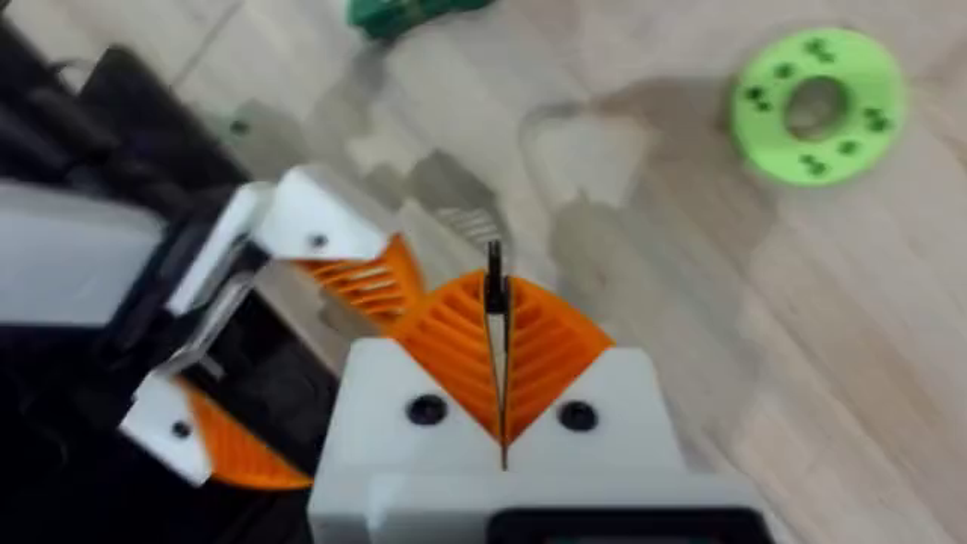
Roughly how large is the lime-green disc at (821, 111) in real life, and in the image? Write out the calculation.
Actual span ≈ 8.9 cm
Edges: (785, 38), (853, 174)
Span in pixels = √((853 - 785)² + (174 - 38)²) = 152 px
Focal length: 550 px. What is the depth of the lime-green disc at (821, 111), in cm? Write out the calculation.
Depth = focal length · actual span / span in pixels = 550 · 8.9 / 152 = 32.2 cm
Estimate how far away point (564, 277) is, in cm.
40.3
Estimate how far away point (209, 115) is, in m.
0.436
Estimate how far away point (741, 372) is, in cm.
39.2
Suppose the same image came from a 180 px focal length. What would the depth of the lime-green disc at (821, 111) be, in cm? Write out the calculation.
Depth = focal length · actual span / span in pixels = 180 · 8.9 / 152 = 10.5 cm
